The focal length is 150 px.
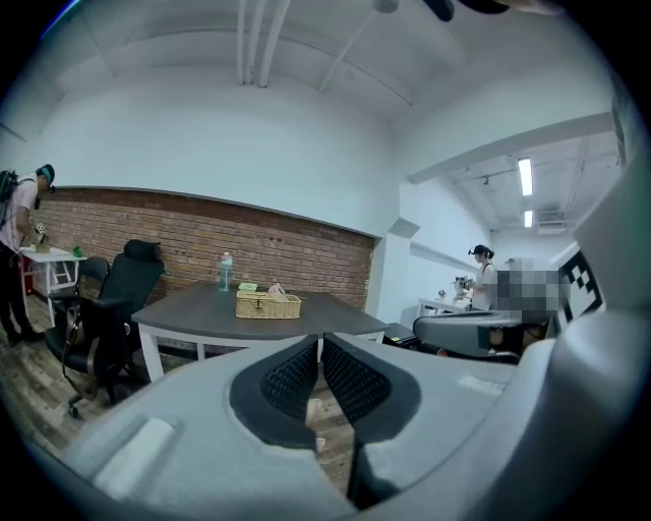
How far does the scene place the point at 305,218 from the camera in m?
1.342

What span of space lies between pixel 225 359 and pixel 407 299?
94.36 inches

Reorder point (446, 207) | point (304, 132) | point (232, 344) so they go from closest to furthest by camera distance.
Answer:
point (232, 344) → point (304, 132) → point (446, 207)

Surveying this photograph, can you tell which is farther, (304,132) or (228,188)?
(304,132)

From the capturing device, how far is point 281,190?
1197mm

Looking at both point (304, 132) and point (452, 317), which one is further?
point (304, 132)

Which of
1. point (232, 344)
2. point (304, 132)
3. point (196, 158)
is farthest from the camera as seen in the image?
point (304, 132)

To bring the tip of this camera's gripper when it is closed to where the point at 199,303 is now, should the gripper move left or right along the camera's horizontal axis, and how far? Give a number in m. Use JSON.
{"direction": "left", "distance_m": 0.652}

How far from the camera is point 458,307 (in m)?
1.384

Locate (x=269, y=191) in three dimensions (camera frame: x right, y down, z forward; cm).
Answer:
(-45.5, -55.0, 115.8)

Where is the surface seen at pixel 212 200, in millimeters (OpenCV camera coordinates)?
(-956, -492, 1089)

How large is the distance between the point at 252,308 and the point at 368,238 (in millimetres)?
1451

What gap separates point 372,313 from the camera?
63.42 inches

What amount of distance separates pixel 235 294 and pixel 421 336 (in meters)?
1.098

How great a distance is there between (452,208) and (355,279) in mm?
2689

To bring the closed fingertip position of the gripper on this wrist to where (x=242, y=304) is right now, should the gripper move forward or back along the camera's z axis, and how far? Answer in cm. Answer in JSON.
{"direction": "forward", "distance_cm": 51.7}

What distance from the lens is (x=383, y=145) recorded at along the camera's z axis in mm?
1692

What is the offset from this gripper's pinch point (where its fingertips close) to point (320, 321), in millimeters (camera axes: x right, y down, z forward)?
(-27, 275, 663)

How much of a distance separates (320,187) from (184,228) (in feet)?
4.088

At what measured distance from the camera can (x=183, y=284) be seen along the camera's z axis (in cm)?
100.4

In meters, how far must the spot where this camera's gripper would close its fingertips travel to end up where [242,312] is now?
0.671

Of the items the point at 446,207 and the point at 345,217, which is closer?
the point at 345,217

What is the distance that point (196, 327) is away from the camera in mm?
446

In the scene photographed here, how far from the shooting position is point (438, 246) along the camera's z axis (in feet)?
7.201

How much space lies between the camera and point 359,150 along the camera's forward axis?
1.519m

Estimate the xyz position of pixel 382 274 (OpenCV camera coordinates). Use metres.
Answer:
(0.627, 0.167, 1.585)

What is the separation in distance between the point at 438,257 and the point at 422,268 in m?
0.591
